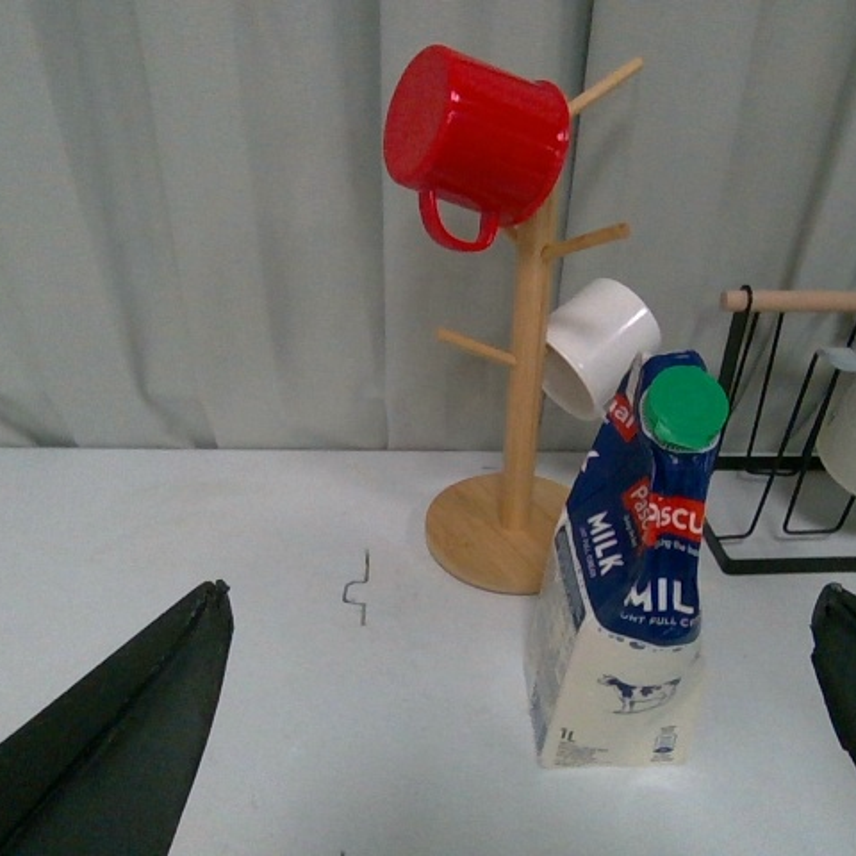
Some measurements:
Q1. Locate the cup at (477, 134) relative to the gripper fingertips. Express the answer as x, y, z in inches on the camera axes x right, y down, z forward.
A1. (0.2, -6.2, 8.5)

